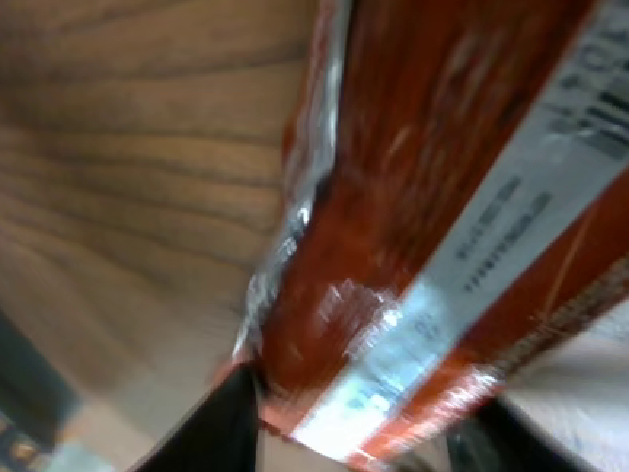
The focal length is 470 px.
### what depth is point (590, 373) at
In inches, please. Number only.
2.7

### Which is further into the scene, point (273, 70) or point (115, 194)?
point (115, 194)

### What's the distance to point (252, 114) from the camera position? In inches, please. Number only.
3.0

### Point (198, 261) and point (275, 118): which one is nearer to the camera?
point (275, 118)

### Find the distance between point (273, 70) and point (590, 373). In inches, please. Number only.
2.6

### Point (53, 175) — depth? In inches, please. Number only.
5.5

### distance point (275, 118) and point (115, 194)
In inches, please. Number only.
2.6

